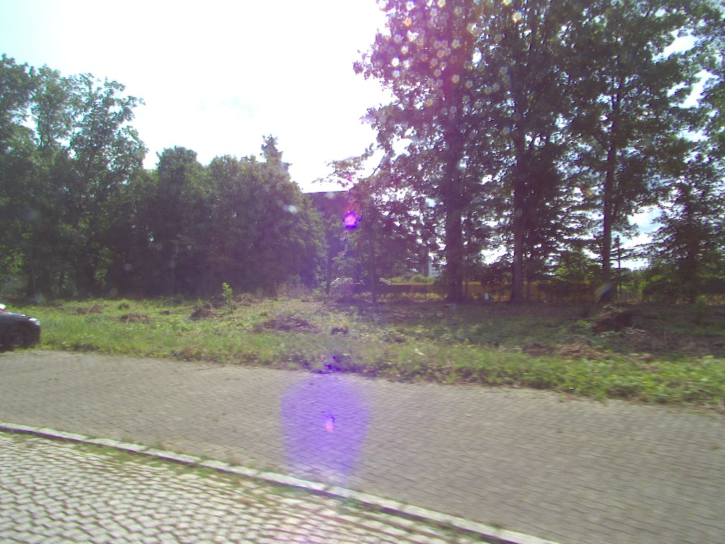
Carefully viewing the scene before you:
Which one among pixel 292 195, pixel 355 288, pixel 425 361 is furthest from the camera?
pixel 292 195

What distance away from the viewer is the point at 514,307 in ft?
102

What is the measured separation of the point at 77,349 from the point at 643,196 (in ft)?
131

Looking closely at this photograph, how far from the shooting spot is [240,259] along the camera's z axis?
5874cm

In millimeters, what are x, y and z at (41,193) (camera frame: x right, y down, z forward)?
(-29454, -6922, 43467)

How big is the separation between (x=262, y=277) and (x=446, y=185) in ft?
81.6

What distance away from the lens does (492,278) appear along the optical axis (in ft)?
132

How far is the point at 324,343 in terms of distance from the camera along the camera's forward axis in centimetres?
1102

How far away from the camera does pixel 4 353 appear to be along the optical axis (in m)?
10.7

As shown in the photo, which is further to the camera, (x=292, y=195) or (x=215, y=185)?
(x=292, y=195)

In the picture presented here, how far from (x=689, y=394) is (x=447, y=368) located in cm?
340

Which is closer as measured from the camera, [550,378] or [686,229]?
[550,378]

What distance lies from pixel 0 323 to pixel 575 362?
1284cm

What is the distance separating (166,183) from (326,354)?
186 ft

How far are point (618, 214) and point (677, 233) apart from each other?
14.1ft

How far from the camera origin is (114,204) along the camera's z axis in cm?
5846

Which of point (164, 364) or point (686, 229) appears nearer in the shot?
point (164, 364)

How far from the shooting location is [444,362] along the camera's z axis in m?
8.80

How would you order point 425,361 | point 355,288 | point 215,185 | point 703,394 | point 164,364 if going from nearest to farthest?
point 703,394, point 425,361, point 164,364, point 355,288, point 215,185

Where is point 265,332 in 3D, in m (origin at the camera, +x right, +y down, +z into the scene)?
(-2.49, 1.49, 12.30)

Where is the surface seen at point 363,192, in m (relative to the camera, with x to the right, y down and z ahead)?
(0.03, -5.98, 38.78)

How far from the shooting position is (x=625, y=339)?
13707 millimetres

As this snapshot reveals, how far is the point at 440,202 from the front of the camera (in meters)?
43.3
